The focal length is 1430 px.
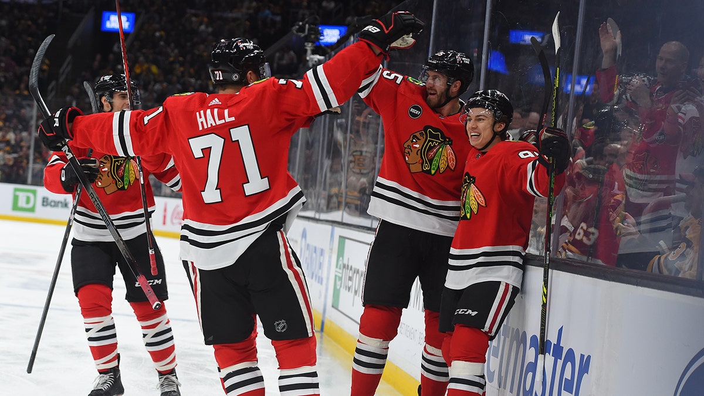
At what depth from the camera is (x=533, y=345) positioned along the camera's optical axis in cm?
485

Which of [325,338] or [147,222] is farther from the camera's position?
[325,338]

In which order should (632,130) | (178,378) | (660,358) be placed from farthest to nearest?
(178,378)
(632,130)
(660,358)

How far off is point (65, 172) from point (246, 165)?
7.19ft

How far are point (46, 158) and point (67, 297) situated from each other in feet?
40.0

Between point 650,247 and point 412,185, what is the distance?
58.3 inches

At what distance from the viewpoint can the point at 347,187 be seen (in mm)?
11273

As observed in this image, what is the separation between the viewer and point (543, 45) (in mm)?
5668

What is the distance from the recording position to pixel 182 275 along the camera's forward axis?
15367mm

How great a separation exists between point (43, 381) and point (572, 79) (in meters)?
3.09

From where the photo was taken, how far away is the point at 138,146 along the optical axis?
4406 millimetres

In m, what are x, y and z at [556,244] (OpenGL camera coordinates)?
(0.73, -0.16, -5.06)

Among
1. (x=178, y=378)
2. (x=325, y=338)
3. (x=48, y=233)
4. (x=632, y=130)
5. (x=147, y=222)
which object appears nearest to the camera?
(x=632, y=130)

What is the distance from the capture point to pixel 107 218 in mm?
5883

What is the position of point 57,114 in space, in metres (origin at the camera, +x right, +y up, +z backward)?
(-0.93, 0.26, -4.51)

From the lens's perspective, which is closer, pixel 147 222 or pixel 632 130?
pixel 632 130

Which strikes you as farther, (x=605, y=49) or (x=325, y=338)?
(x=325, y=338)

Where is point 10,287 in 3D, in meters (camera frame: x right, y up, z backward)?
(-2.90, -0.76, -12.12)

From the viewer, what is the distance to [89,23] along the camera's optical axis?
111ft

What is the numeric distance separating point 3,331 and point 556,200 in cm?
476

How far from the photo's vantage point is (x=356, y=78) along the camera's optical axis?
13.3 ft

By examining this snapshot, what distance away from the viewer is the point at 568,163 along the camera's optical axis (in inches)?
176

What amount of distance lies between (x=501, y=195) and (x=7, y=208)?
20410mm
